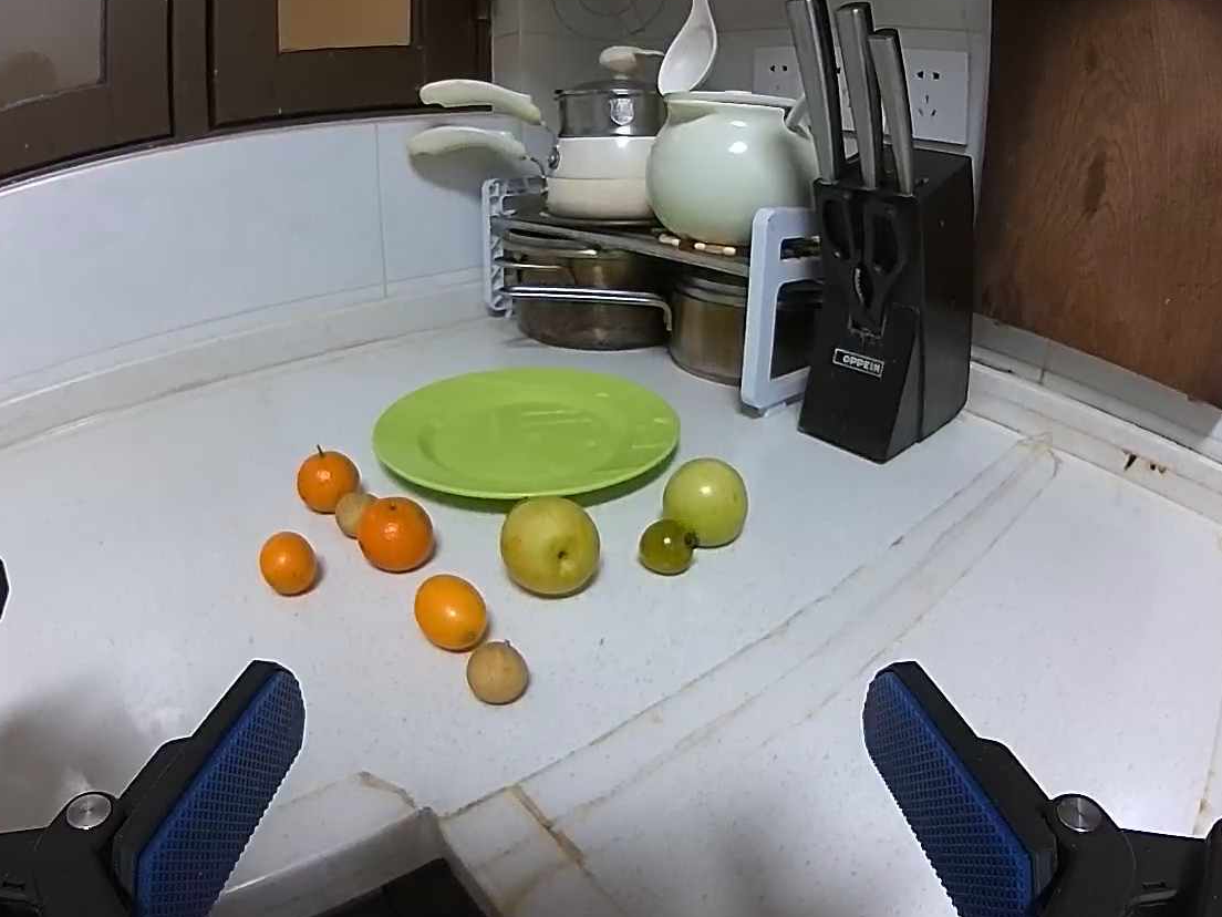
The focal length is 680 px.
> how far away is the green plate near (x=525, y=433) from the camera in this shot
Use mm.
512 millimeters.
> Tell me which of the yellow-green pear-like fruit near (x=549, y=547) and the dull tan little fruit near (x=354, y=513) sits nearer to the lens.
The yellow-green pear-like fruit.
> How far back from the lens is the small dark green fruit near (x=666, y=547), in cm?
35.1 centimeters.
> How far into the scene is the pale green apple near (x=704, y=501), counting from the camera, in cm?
36.7 centimeters.
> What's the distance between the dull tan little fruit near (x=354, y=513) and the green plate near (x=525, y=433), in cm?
16.8 centimeters.
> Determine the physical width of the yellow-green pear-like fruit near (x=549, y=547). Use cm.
4.9 centimeters.
